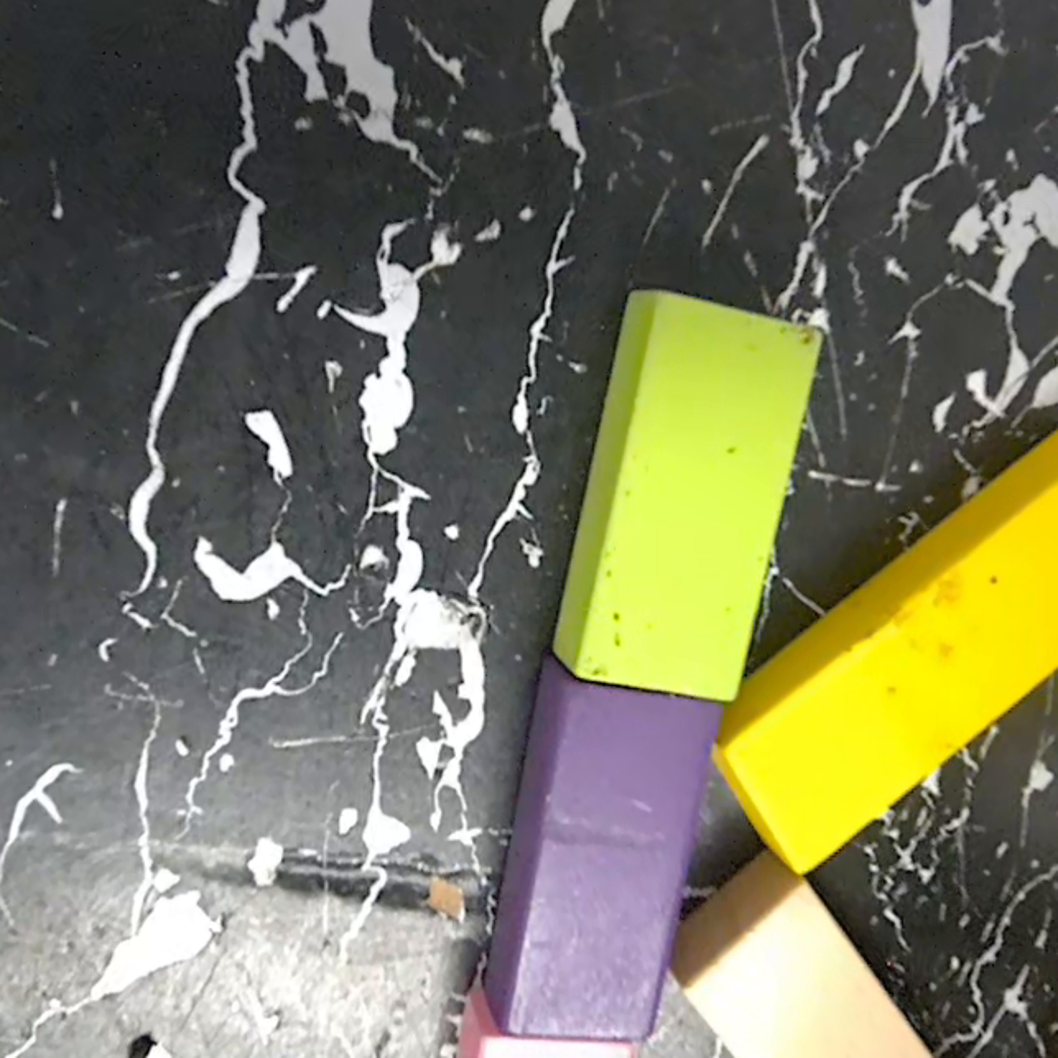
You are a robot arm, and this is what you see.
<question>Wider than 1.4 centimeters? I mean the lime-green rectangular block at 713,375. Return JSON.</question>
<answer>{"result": true}</answer>
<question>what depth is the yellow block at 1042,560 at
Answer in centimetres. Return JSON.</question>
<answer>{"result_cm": 19.8}</answer>
